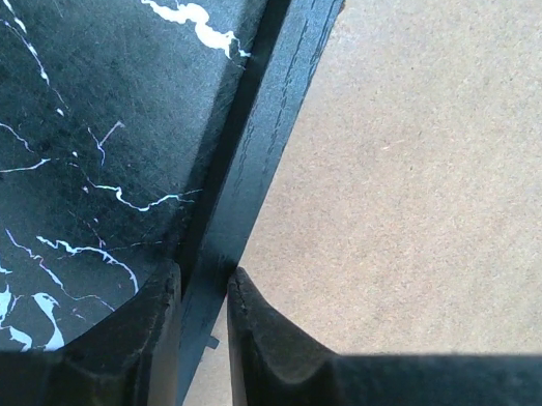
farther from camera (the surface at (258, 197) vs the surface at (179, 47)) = surface at (258, 197)
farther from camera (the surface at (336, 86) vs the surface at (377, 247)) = surface at (377, 247)
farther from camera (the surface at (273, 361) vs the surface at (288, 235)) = surface at (288, 235)
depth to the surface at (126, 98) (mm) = 127
